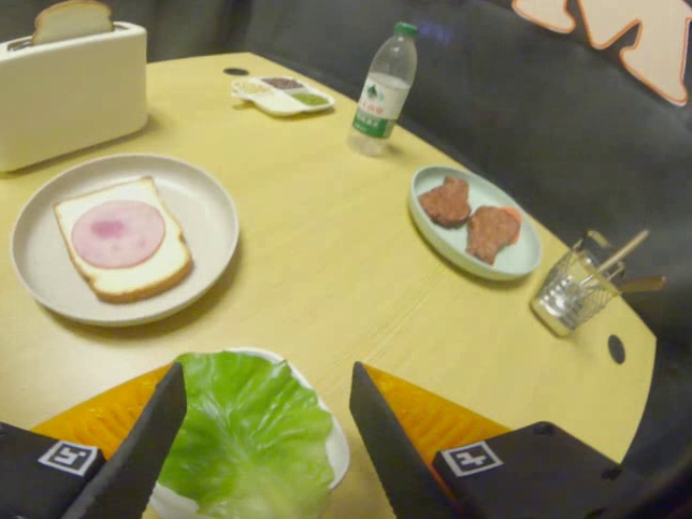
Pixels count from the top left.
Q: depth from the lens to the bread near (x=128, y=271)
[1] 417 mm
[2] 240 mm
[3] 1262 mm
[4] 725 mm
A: [2]
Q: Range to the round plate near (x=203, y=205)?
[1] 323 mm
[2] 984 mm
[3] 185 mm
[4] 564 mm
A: [1]
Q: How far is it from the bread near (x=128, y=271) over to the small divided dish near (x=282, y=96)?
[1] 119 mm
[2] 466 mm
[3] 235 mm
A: [2]
